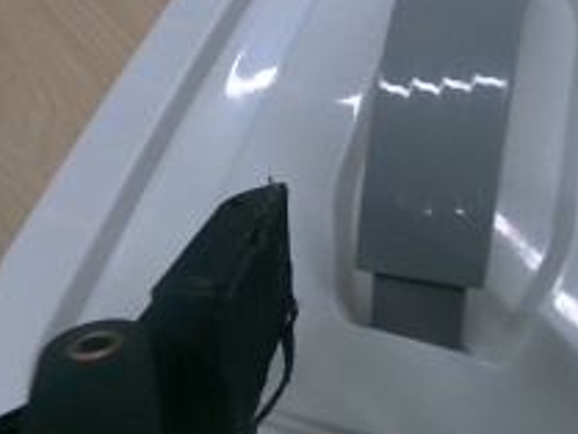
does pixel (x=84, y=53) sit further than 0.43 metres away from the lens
no
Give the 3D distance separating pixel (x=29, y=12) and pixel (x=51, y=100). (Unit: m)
about 0.069 metres
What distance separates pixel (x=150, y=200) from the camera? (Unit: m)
about 0.227 metres
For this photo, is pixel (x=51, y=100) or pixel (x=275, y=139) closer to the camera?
pixel (x=275, y=139)
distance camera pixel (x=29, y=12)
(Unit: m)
about 0.359 metres
